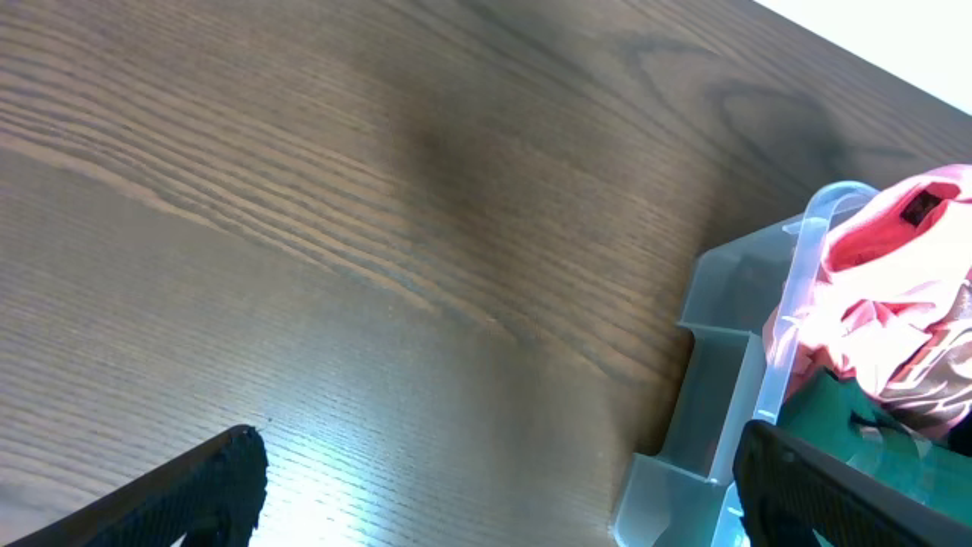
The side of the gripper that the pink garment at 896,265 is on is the right.
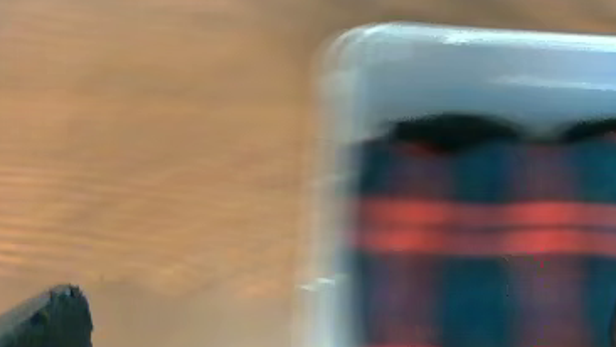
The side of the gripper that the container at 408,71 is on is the right.
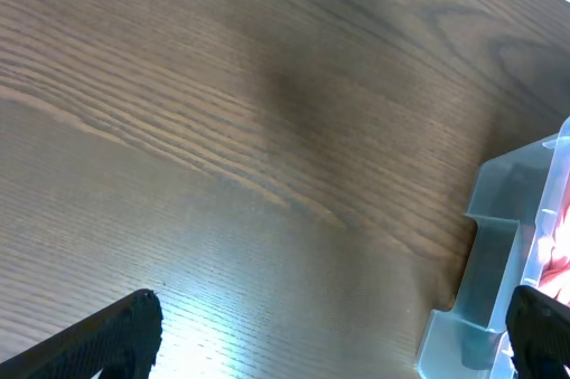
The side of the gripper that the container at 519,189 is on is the right.
